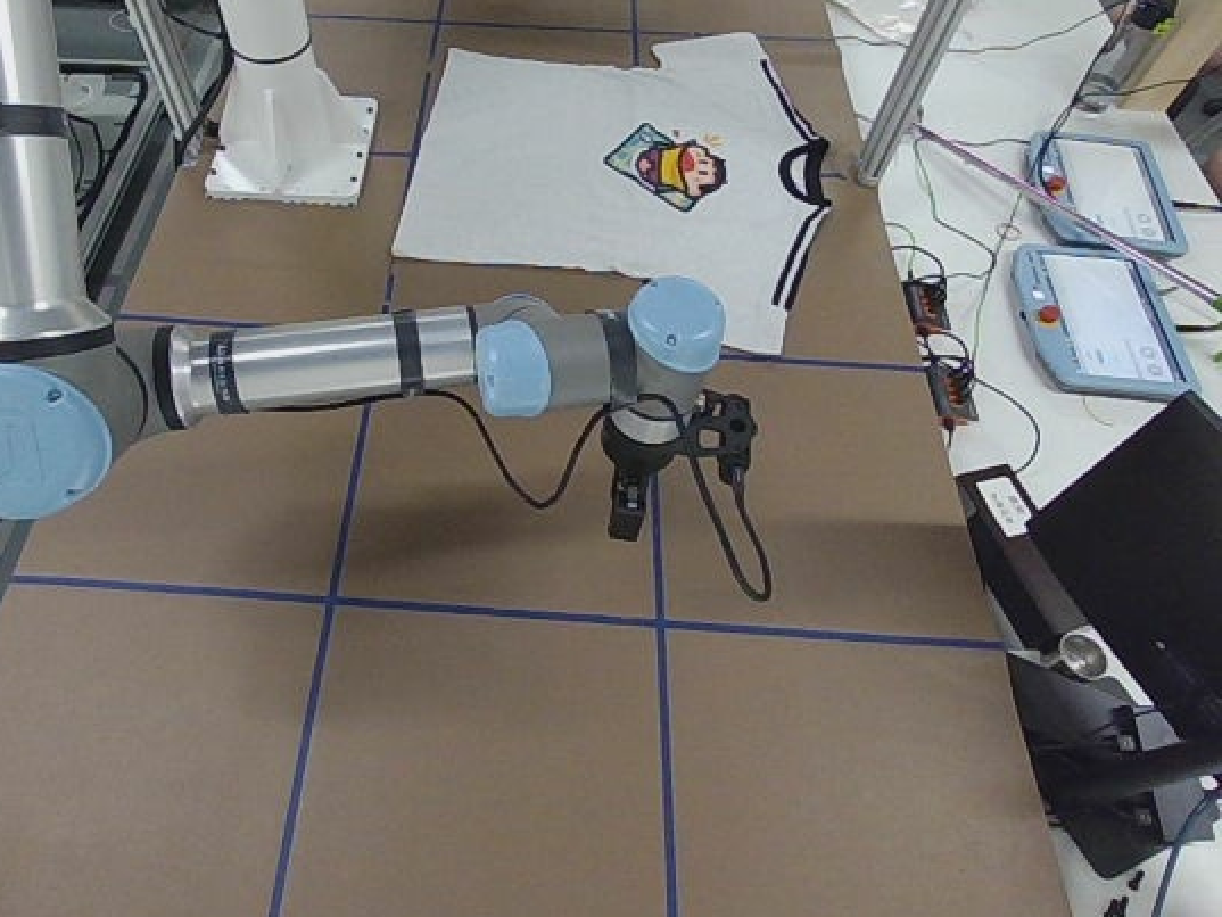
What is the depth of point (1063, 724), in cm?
99.5
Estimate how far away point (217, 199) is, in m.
1.407
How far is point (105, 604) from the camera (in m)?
1.019
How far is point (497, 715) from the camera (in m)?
0.947
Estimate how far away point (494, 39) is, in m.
1.678
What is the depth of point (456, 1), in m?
1.754
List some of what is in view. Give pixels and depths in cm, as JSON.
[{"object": "black monitor stand", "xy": [1123, 777], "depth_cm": 87.8}, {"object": "black laptop", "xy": [1132, 547], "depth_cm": 87.7}]
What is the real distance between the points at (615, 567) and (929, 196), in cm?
101.7
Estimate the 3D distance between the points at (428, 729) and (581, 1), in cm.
145.0
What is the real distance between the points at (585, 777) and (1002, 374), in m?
0.939
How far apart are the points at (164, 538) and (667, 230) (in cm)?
88.3
